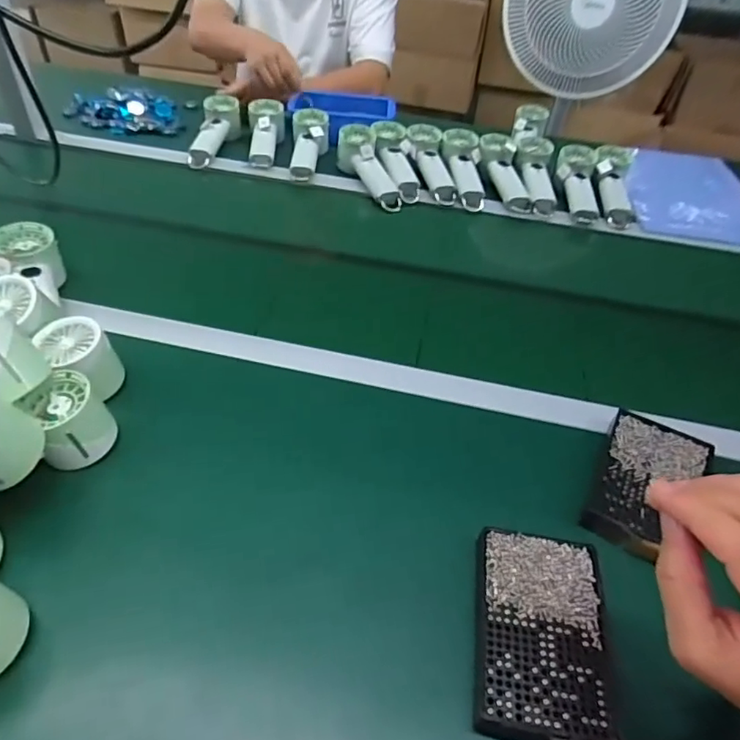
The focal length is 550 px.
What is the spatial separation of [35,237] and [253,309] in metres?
0.65

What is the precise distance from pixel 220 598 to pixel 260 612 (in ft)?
0.13

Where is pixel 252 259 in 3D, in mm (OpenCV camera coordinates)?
(-267, -251, 1241)

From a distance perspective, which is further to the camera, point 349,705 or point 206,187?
point 206,187

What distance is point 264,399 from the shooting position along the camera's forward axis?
0.56 m

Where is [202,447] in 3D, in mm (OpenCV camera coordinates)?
(-169, 78, 550)

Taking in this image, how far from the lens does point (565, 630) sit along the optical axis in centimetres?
38.4

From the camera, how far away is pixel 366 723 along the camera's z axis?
465 mm

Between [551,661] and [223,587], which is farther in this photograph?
[223,587]

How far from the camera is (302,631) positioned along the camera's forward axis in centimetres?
50.5

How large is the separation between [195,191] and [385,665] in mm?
1025

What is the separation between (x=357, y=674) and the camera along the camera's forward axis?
48.0cm

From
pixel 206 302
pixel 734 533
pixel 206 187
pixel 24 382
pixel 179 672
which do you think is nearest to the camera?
pixel 734 533

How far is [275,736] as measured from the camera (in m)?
0.48

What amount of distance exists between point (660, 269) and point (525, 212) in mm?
429

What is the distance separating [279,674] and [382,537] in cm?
15.4

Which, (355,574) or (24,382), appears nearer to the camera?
(24,382)

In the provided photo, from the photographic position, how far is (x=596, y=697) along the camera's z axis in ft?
1.16

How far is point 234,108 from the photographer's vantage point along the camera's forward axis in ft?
3.42

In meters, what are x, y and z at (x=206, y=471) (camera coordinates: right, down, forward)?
(-0.163, 0.101, 0.546)

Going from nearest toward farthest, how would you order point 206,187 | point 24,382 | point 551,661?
point 551,661 → point 24,382 → point 206,187

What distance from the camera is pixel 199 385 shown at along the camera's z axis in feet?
1.84

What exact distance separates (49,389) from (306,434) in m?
0.23
